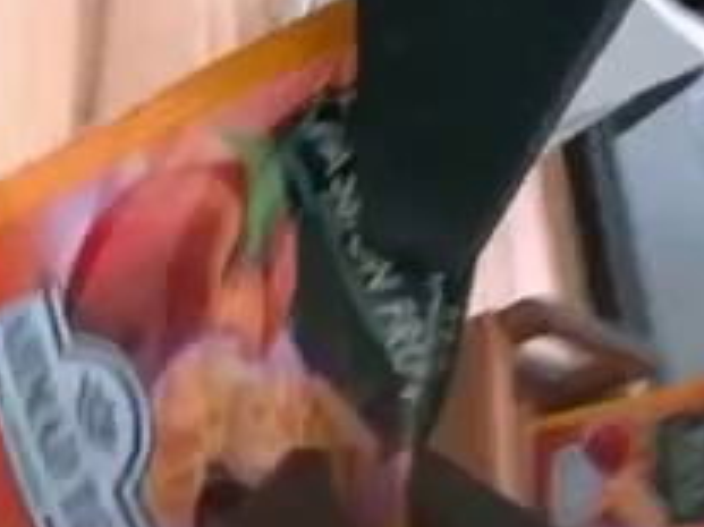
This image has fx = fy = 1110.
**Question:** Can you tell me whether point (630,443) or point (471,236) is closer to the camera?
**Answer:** point (471,236)

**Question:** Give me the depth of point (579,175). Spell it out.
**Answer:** five hundred thirty millimetres

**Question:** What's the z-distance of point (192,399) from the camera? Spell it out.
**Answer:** one hundred fifteen millimetres

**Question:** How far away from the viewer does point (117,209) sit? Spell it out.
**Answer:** one hundred twenty-one millimetres

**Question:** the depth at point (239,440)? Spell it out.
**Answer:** one hundred fourteen millimetres

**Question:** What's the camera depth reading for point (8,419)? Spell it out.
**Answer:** one hundred twenty millimetres

